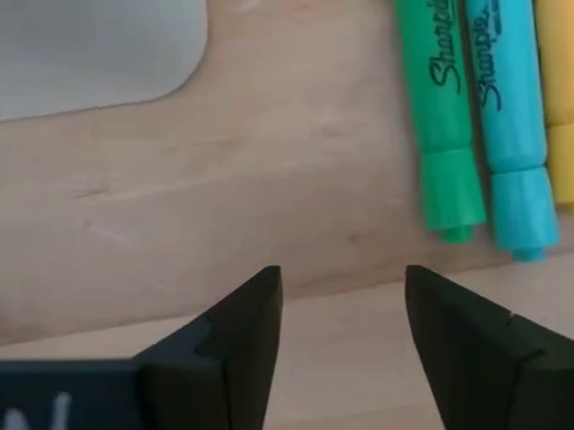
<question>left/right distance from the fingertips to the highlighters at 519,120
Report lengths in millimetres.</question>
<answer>right: 54</answer>
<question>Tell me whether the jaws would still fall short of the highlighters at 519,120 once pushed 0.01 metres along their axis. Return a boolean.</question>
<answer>True</answer>
